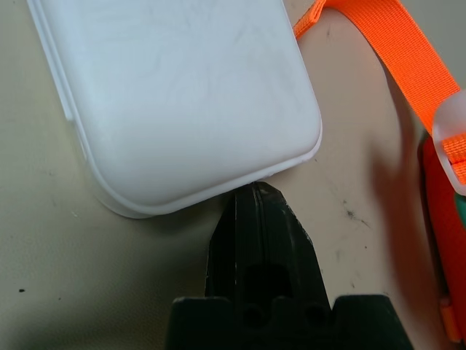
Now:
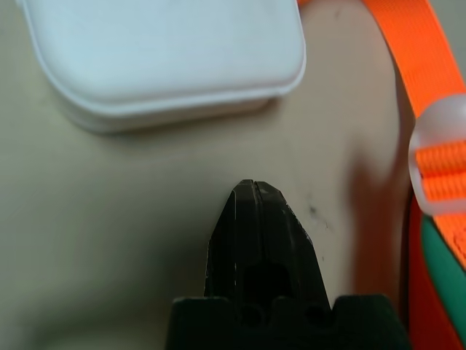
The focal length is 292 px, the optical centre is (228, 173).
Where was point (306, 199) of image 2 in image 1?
[342, 202]
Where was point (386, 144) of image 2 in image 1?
[391, 136]
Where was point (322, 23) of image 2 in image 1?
[318, 43]
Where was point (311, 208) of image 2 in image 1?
[347, 209]
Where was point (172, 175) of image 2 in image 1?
hidden
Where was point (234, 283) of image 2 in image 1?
on the gripper
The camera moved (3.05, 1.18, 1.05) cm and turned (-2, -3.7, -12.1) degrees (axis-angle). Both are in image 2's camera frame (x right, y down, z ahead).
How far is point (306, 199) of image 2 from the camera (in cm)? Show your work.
Match in image 1: (342, 202)
Lens distortion: small
Corrected for the turn = (342, 202) rotated by (2, 3.7, 12.1) degrees = (356, 218)
Parallax in x = 356 − 306 = 50 px
Pixels from centre = 356 − 228 = 128 px
Depth = (focal length × move right − pixels from centre × move ahead) / parallax = (292 × 3.05 − 128 × 1.05) / 50 = (890.6 − 134.4) / 50 = 756.2 / 50 = 15.1 cm
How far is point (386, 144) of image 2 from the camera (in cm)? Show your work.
Match in image 1: (391, 136)
Lens distortion: small
Corrected for the turn = (391, 136) rotated by (2, 3.7, 12.1) degrees = (423, 163)
Parallax in x = 423 − 386 = 37 px
Pixels from centre = 423 − 228 = 195 px
Depth = (focal length × move right − pixels from centre × move ahead) / parallax = (292 × 3.05 − 195 × 1.05) / 37 = (890.6 − 204.75) / 37 = 685.85 / 37 = 18.5 cm
